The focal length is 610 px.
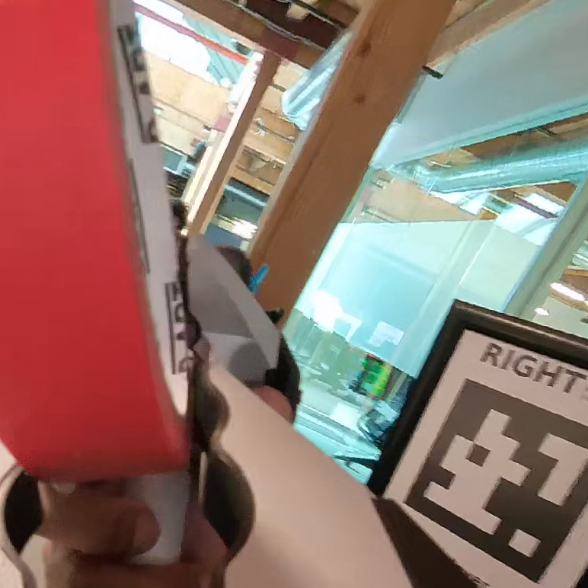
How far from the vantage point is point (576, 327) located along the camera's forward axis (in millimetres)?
3830

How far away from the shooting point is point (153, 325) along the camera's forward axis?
0.263 ft

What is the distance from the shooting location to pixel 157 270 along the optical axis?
8.8 cm

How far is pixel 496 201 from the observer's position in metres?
4.740

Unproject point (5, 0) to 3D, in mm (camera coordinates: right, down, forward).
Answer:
(-32, -32, 70)

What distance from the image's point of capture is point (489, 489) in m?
0.666

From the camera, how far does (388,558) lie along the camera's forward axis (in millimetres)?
83

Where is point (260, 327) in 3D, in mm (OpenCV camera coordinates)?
(-10, 10, 177)

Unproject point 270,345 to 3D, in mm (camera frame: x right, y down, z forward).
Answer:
(-7, 16, 185)

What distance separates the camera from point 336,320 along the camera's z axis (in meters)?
5.150

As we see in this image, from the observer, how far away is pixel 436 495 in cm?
69.2

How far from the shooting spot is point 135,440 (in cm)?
8.6
